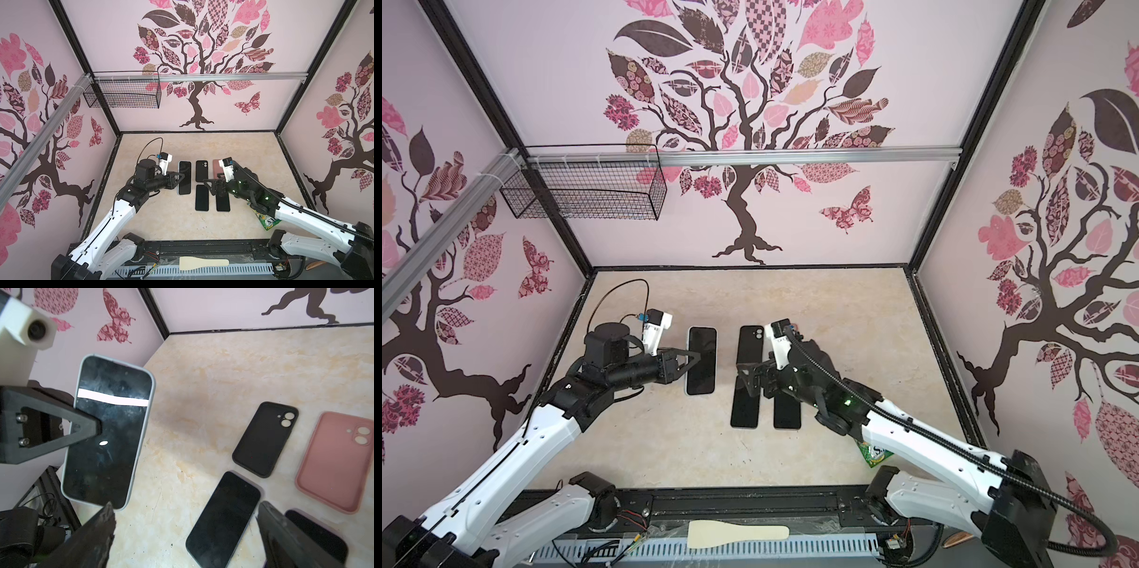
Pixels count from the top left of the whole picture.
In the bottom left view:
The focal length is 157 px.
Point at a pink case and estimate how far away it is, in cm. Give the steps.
Position in the image: (337, 460)
Edges: (324, 503), (354, 416)
Apparent span = sqrt((354 - 324)^2 + (503 - 416)^2) = 92 px
Physical span ≈ 15.5 cm
Distance = focal length * physical span / apparent span = 157 * 15.5 / 92 = 26.5 cm
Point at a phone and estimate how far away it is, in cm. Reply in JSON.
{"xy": [108, 431], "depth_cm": 16.2}
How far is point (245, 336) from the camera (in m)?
0.514
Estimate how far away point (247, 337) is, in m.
0.511
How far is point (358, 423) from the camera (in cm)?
26.4
